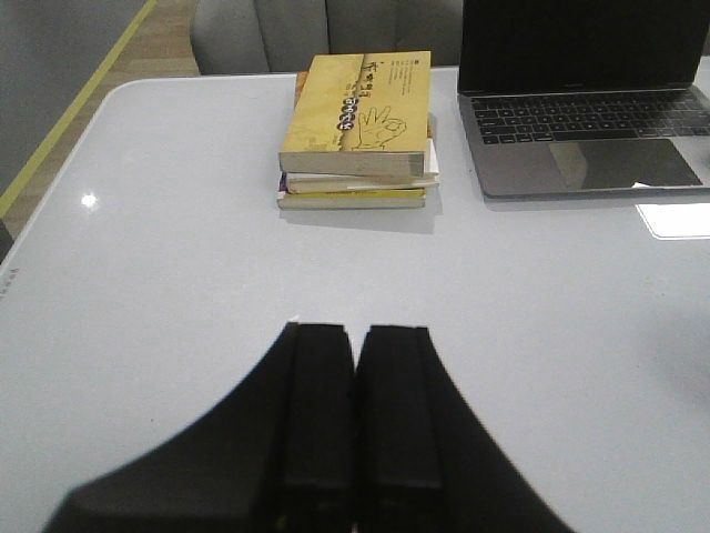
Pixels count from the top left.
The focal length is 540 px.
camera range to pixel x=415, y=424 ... 8.2 centimeters
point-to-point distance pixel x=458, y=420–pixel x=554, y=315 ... 40.4 centimeters
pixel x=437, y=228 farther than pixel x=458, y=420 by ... 45.7 centimeters
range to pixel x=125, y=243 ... 54.3 centimeters
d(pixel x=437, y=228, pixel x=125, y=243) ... 31.0 centimeters
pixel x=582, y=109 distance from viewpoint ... 67.0 centimeters
